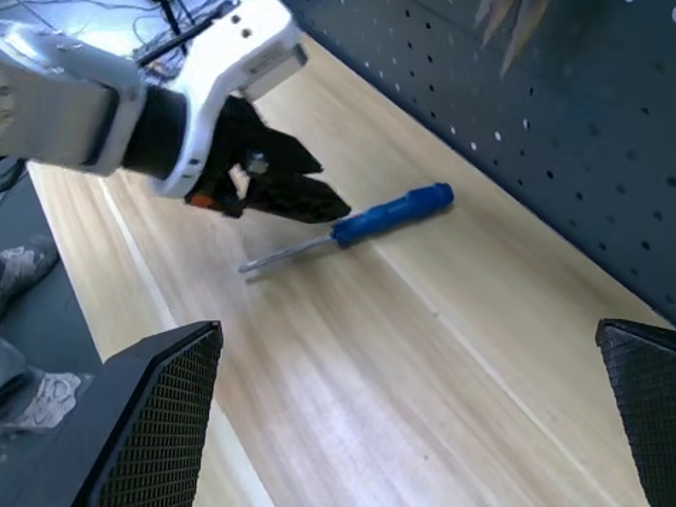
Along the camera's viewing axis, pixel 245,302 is 37.7cm out.
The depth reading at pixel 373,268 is 37.6cm.
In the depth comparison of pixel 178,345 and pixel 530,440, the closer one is pixel 178,345.
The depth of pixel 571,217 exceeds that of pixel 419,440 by 5.3cm.
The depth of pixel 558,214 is 36.0cm.
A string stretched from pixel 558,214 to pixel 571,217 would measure 1.2cm.
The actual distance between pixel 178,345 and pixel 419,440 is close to 23.7cm.
